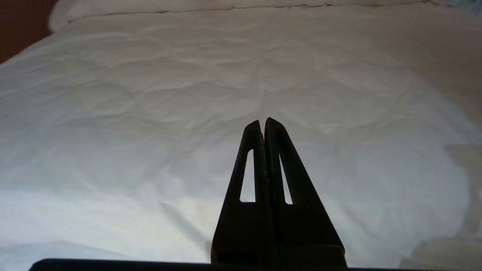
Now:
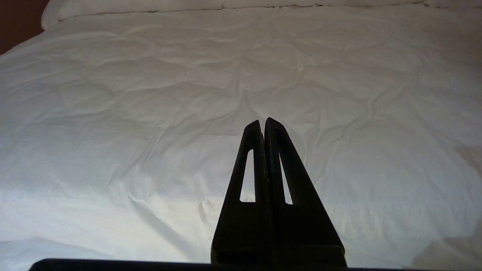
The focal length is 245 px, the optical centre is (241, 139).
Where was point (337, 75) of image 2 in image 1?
[356, 74]
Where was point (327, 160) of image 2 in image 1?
[356, 159]
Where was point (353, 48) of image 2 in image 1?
[369, 47]
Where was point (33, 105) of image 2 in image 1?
[52, 106]
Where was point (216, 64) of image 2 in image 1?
[233, 64]
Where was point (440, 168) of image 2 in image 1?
[472, 167]
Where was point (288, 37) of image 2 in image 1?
[302, 37]
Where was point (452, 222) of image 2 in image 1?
out of view
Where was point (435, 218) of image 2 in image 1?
[470, 217]
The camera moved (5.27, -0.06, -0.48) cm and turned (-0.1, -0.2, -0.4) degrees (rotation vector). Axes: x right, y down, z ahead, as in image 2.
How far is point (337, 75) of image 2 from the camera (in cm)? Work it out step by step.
Same point in image 1: (356, 74)
Lens distortion: small
Without the rotation = (356, 74) rotated by (0.1, 0.2, 0.4) degrees = (358, 74)
Disparity in x = 358 − 337 = 21 px
Pixels from centre = 358 − 241 = 117 px
Depth = (focal length × move right − pixels from centre × move ahead) ÷ disparity = (245 × 5.27 − 117 × (-0.48)) ÷ 21 = (1291.15 − (-56.16)) ÷ 21 = 1347.31 ÷ 21 = 64.2 cm
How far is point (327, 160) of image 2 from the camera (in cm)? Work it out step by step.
Same point in image 1: (356, 159)
Lens distortion: small
Without the rotation = (356, 159) rotated by (0.1, 0.2, 0.4) degrees = (357, 159)
Disparity in x = 357 − 327 = 30 px
Pixels from centre = 357 − 241 = 116 px
Depth = (focal length × move right − pixels from centre × move ahead) ÷ disparity = (245 × 5.27 − 116 × (-0.48)) ÷ 30 = (1291.15 − (-55.68)) ÷ 30 = 1346.83 ÷ 30 = 44.9 cm
